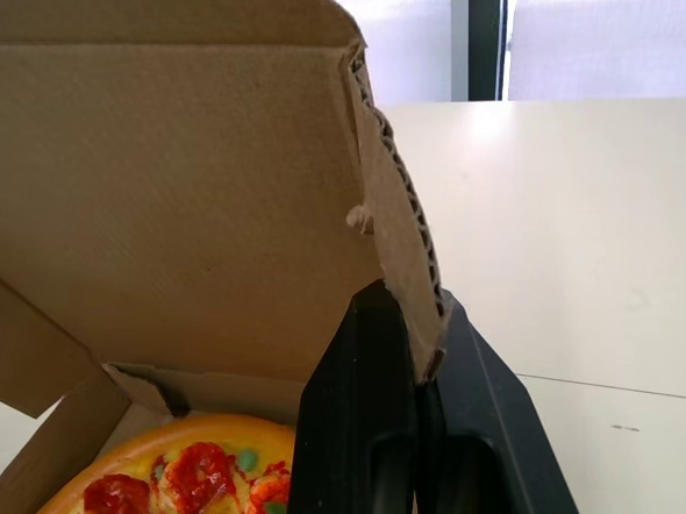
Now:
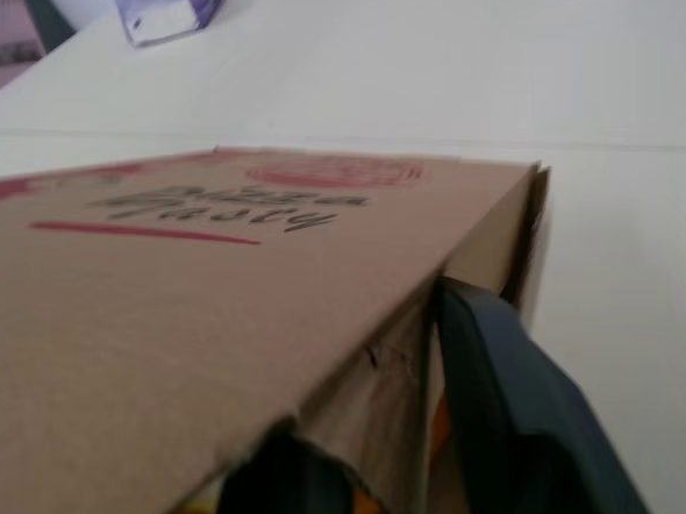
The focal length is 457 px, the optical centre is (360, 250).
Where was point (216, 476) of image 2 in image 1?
on the gripper
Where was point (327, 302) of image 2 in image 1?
moved
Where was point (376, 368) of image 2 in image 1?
on the gripper
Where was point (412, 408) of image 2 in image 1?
on the gripper
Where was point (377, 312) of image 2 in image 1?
moved
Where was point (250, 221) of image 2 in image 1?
out of view
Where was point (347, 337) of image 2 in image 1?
moved
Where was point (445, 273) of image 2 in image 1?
on the gripper
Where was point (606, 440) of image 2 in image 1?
on the gripper
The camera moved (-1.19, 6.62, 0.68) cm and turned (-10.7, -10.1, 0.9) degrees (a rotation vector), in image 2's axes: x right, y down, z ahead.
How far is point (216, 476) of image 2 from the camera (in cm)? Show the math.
Same point in image 1: it moves with the camera, so can't triangulate
Depth: about 5.2 cm
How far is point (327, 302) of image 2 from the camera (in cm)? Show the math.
Same point in image 1: it moved, so can't triangulate
Depth: about 7.2 cm
